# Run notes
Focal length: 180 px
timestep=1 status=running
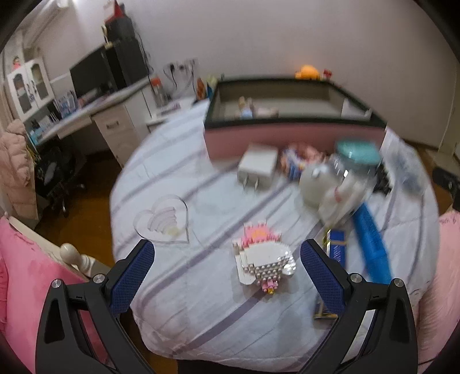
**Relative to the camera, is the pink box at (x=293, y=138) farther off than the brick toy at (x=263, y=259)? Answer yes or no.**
Yes.

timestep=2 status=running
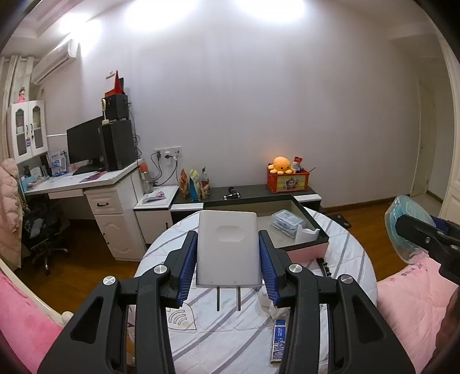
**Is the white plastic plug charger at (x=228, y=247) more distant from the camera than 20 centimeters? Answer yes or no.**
No.

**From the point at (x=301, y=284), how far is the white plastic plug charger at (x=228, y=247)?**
4.9 centimeters.

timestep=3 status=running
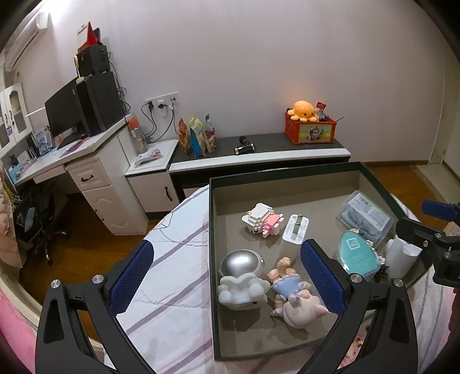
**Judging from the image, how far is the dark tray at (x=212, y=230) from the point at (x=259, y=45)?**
118.6 centimeters.

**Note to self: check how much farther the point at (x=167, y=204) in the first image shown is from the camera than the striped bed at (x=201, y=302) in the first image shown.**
7.4 centimeters.

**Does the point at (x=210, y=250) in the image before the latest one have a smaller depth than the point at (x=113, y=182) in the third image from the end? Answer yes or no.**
Yes.

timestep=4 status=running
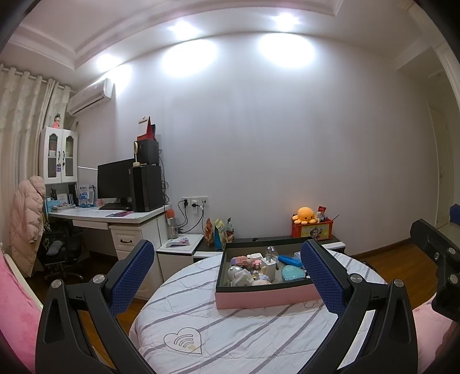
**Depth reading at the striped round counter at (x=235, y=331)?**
23.1 centimeters.

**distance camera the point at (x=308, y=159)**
143.7 centimeters.

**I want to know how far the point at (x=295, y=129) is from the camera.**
143.0 centimeters.

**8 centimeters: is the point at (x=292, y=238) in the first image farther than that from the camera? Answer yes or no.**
Yes.

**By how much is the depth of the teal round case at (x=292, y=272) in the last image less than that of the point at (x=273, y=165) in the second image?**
102.7 centimeters.

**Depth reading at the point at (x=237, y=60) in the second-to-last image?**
91.4 centimeters.

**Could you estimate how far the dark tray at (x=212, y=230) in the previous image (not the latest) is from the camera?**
19.8 centimeters.

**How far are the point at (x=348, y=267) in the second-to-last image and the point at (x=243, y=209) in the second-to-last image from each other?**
18.0 centimeters.

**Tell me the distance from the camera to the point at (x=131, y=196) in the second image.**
121.1 centimeters.

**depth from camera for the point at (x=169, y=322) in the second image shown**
22.7 centimeters.

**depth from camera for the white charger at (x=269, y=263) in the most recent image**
38.5 centimeters.

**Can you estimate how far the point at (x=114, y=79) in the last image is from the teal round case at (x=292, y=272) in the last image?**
258.8 centimeters.

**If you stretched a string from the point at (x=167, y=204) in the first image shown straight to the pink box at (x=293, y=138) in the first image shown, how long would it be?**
17.3 centimeters.

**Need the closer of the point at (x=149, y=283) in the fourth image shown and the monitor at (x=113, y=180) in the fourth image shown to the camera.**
The point at (x=149, y=283) in the fourth image shown.

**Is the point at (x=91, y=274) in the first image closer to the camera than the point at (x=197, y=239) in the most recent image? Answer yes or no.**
Yes.

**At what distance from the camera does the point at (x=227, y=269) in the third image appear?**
16.9 centimeters.

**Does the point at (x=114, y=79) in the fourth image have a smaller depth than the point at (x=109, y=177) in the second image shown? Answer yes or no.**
No.

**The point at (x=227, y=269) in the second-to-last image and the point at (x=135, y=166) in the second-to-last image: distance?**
106.9 centimeters.

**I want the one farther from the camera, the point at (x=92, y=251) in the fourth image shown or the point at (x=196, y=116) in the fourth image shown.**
The point at (x=92, y=251) in the fourth image shown.

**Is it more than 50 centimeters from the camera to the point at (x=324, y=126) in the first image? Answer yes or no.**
No.

